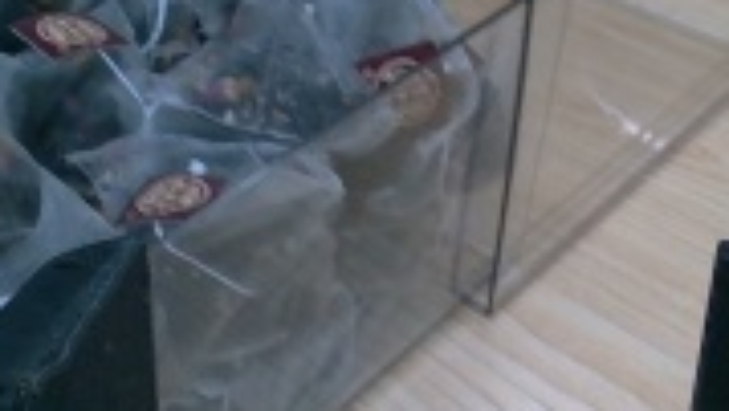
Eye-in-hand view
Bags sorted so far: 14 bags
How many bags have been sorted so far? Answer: So far, 14 bags have been sorted.
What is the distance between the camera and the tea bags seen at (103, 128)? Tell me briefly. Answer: About 20cm.
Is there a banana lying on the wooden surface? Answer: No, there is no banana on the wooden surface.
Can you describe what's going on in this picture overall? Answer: Several translucent mesh bags with strings and dark red tags are packed together, with a clear plastic container wall in front of them. The container stands on a light wood-grain surface, and a dark object pokes in at the right edge. The picture is rather blurry.
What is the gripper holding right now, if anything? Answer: Nothing that can be seen
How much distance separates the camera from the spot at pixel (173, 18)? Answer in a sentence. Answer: I'd estimate 22cm.
